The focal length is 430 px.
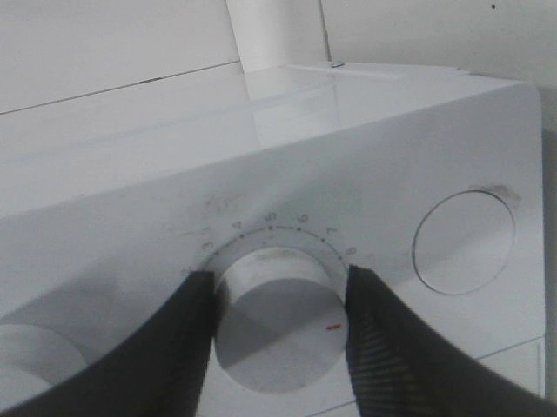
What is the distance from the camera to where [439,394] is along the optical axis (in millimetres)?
64

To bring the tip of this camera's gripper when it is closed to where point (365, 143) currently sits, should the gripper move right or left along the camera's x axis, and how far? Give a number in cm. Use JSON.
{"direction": "right", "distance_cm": 2.4}

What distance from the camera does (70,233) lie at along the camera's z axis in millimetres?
113

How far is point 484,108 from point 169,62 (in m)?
0.787

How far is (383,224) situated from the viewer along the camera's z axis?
5.06 inches

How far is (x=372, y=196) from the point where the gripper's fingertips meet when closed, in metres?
0.041

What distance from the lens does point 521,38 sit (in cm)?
15.2

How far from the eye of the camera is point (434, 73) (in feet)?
0.561

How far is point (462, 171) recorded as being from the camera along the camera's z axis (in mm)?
129

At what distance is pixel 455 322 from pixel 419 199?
47 millimetres

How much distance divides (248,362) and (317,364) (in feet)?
0.062

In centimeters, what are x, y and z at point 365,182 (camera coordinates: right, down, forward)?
(2.5, -0.3, 12.4)

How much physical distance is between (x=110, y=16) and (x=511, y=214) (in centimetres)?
81.8

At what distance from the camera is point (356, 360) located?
108mm

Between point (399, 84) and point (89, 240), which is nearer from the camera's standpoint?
point (89, 240)

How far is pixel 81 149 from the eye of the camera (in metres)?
0.174

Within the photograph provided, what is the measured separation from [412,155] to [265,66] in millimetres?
547

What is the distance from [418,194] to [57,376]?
0.107 meters

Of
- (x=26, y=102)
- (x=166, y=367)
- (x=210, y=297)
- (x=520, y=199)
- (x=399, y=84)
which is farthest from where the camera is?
(x=26, y=102)

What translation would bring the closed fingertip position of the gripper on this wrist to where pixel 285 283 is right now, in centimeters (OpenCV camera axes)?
(0.1, -0.8, -1.0)

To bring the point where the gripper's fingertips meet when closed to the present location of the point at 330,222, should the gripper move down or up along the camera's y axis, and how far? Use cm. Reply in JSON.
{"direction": "up", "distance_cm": 2.2}

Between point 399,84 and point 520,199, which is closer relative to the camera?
point 520,199

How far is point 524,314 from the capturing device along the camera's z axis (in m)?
0.150

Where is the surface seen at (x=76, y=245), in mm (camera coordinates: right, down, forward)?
(-53, 14, 114)

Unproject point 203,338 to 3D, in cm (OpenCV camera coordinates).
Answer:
(-1.8, 3.5, 10.3)

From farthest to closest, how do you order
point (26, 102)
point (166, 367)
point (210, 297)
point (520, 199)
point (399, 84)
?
point (26, 102)
point (399, 84)
point (520, 199)
point (210, 297)
point (166, 367)

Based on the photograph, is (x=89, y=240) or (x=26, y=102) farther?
(x=26, y=102)
